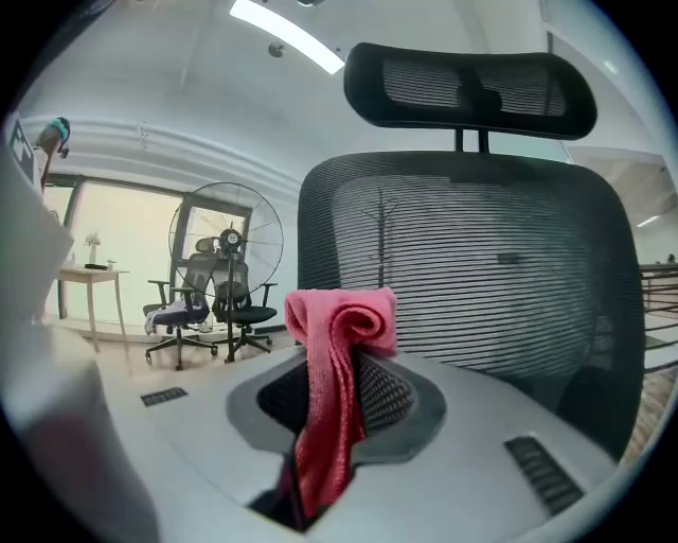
**Question:** What is the distance between the camera and pixel (292,283) (m)? A rough figure will do.
**Answer:** 2.5

**Question:** Does pixel (318,328) sit beyond the 0.05 meters mark from the camera?
**Answer:** yes

**Question:** how far is it pixel (386,180) to pixel (296,147)
Answer in m. A rough figure will do.
**Answer:** 2.8

**Question:** distance camera pixel (296,147)
Answer in m. A rough figure will do.
**Answer:** 2.2

